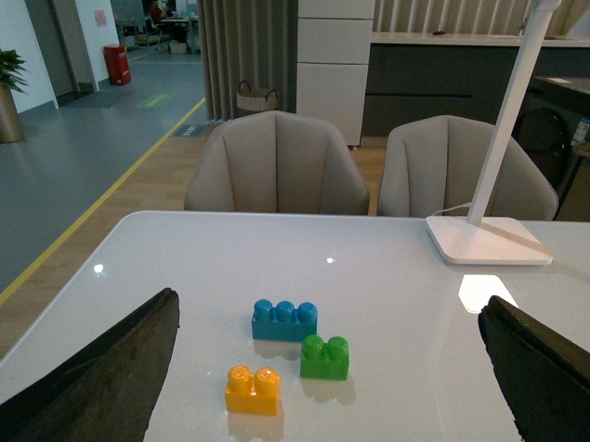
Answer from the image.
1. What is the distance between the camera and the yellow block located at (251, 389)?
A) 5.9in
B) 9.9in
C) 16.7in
C)
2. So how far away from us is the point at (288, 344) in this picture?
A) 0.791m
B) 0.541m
B)
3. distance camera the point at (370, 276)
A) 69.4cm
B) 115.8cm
A)
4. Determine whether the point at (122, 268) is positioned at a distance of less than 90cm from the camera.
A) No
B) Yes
B)
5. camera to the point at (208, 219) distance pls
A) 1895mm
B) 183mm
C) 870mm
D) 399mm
C)
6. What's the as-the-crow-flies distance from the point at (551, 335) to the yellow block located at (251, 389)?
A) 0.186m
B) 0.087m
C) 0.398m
C)
